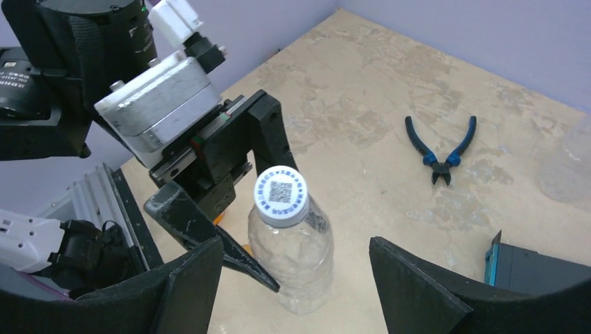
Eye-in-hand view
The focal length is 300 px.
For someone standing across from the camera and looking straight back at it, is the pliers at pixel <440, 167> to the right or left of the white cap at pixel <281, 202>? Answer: Left.
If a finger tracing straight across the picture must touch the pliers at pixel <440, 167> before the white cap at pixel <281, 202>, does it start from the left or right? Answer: Right.
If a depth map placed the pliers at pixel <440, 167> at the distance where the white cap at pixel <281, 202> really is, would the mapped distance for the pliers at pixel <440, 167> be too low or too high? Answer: Too low.
